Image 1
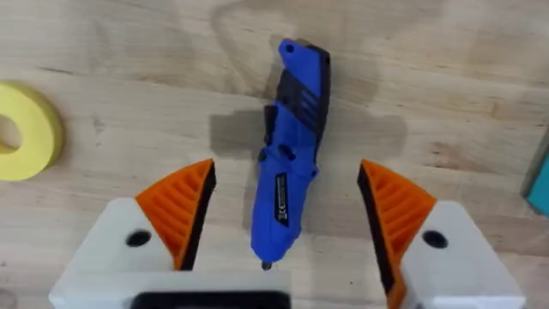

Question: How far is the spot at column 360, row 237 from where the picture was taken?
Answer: Approximately 34.2 cm.

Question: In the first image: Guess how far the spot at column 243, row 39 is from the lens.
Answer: Approximately 27.5 cm.

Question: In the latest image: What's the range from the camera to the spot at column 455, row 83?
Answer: Approximately 29.6 cm.

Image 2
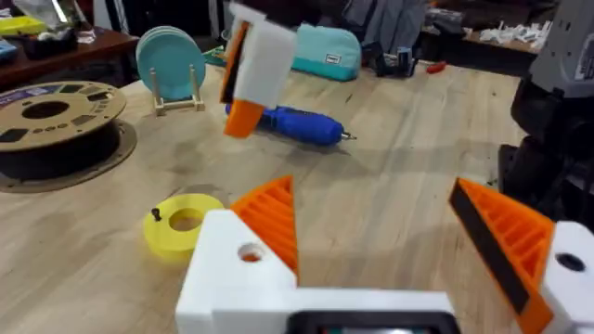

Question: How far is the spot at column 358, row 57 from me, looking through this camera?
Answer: Approximately 74.6 cm.

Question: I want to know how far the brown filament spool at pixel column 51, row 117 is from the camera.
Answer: Approximately 44.0 cm.

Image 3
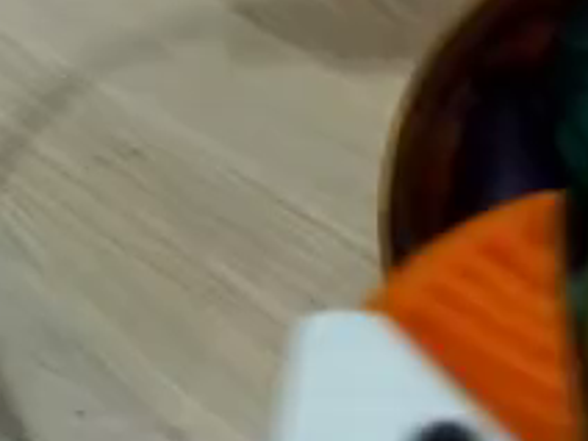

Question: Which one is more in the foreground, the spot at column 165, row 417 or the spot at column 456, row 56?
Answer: The spot at column 456, row 56.

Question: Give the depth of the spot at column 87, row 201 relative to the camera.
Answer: Approximately 36.2 cm.

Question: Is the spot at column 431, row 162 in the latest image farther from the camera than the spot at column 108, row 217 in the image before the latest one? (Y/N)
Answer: N.

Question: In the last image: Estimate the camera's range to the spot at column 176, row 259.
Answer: Approximately 35.6 cm.

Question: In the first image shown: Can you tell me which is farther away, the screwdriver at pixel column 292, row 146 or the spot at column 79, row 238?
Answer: The spot at column 79, row 238.

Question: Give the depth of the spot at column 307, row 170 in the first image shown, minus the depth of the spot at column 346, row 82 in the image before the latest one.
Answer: -47.4 cm.

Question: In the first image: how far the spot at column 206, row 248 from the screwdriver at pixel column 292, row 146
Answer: Approximately 15.8 cm.

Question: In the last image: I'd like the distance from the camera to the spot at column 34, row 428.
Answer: Approximately 35.8 cm.

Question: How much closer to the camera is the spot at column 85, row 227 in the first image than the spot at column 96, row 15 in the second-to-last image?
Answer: 267.4 cm.

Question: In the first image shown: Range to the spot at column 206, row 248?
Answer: Approximately 33.7 cm.

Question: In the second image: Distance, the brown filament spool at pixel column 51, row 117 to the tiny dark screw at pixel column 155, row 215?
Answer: Approximately 21.8 cm.

